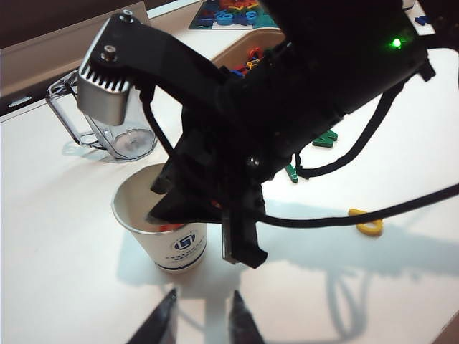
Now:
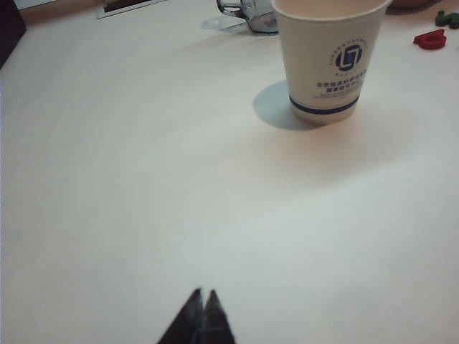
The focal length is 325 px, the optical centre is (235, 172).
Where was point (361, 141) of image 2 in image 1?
[212, 292]
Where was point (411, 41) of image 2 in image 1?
hidden
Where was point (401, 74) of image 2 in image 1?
hidden
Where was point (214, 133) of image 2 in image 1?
[82, 303]
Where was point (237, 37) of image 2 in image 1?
[100, 164]
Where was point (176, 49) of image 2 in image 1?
[37, 186]
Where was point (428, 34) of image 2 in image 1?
hidden
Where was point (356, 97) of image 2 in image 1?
[202, 250]
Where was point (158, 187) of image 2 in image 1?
out of view
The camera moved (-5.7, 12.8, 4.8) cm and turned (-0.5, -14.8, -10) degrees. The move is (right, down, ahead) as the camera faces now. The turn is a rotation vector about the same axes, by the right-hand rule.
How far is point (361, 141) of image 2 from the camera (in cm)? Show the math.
Match in image 1: (212, 292)
Lens distortion: small
With the camera's turn undone = (212, 292) rotated by (0.5, 14.8, 10) degrees = (276, 291)
Shift in y = 291 - 141 = 150 px
Pixels from centre = 291 - 172 = 119 px
Depth = (focal length * move down - pixels from centre * move ahead) / shift = (325 * 12.8 - 119 * 4.8) / 150 = (4160 - 571.2) / 150 = 3588.8 / 150 = 23.9 cm
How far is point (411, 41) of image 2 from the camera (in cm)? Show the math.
Match in image 1: hidden, so can't triangulate
Depth by eye ~ 32.3 cm
